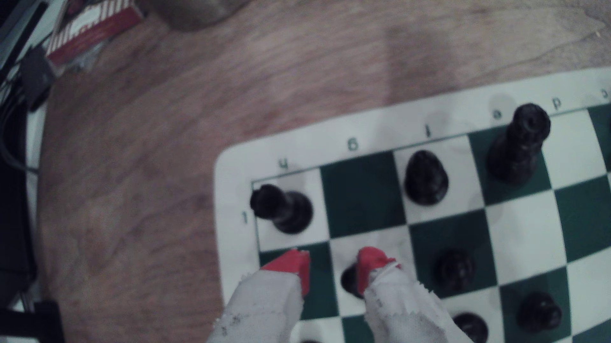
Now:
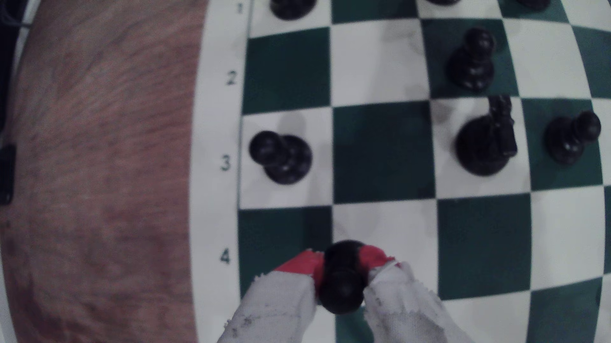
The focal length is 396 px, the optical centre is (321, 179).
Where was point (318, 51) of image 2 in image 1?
[321, 265]
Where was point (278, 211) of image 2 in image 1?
out of view
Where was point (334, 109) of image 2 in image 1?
[340, 316]
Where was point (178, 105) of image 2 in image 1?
[210, 307]
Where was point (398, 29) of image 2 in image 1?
[388, 238]
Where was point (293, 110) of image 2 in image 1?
[307, 319]
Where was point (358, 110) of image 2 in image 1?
[359, 317]
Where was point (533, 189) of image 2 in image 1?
out of view
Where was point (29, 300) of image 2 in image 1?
out of view
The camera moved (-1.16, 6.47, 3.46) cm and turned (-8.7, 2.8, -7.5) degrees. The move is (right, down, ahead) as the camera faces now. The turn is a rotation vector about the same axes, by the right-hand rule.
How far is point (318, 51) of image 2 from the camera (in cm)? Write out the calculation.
In image 1: (321, 265)
Lens distortion: too large to triangulate
Estimated depth ≈ 15.4 cm
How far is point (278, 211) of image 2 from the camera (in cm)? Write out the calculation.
In image 1: out of view, so can't triangulate
Estimated depth ≈ 14.7 cm
